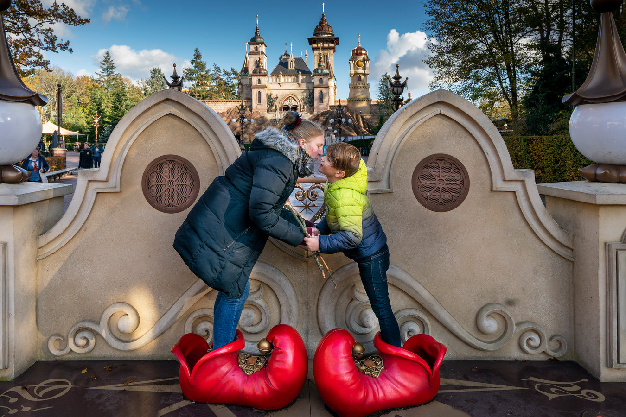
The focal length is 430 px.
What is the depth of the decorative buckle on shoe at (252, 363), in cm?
252.3
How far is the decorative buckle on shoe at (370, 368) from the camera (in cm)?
249.4
